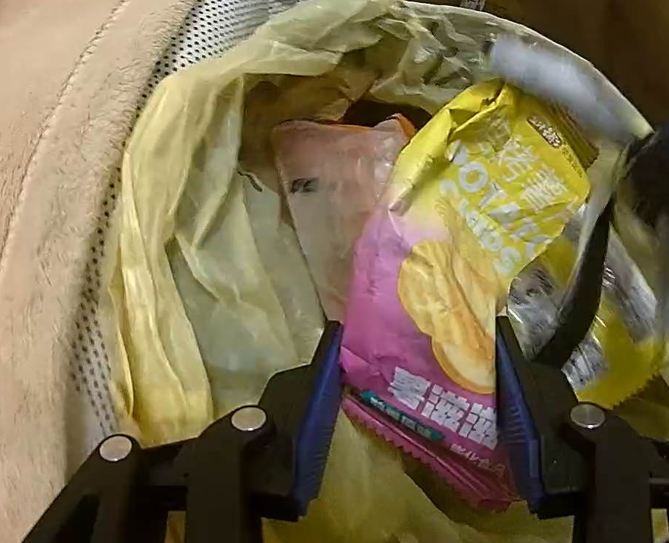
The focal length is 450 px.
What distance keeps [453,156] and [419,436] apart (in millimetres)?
73

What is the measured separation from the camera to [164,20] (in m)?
0.121

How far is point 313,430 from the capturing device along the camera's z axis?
0.278 feet

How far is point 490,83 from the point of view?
11.3cm

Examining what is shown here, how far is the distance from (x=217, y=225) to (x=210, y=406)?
4.8 centimetres

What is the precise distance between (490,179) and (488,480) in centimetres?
8.0

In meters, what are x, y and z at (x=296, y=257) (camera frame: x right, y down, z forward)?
(-0.012, -0.004, 0.136)

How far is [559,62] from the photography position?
10.5cm

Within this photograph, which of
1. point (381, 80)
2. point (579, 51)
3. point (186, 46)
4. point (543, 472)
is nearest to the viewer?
point (543, 472)

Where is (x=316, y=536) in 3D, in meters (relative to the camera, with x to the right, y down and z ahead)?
(-0.007, 0.065, 0.097)

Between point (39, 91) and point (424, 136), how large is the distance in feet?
0.372

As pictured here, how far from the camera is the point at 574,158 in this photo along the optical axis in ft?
0.379

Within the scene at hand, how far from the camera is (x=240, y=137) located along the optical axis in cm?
13.6

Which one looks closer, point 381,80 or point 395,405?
point 395,405

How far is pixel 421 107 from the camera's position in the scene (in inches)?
7.02

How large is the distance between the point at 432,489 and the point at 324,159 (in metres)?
0.107

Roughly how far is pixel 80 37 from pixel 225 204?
7.5 centimetres

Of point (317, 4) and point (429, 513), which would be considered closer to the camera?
point (429, 513)

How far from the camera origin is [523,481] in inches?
2.89

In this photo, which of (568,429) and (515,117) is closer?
(568,429)

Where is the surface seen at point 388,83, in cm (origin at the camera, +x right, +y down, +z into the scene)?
(2.0, -7.6, 17.0)

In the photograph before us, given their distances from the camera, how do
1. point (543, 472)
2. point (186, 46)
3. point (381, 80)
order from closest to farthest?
point (543, 472), point (186, 46), point (381, 80)

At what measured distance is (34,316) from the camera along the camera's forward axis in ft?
0.292
